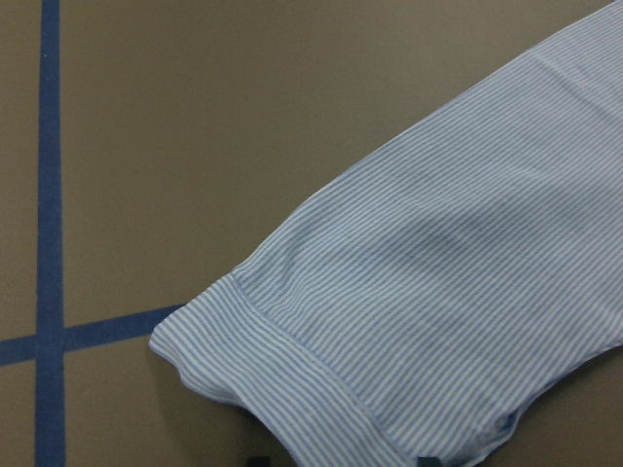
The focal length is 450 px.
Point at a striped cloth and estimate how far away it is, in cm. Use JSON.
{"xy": [390, 331], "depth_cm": 18.3}
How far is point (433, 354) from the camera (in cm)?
18.1
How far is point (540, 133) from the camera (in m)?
0.259
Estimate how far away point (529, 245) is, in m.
0.219
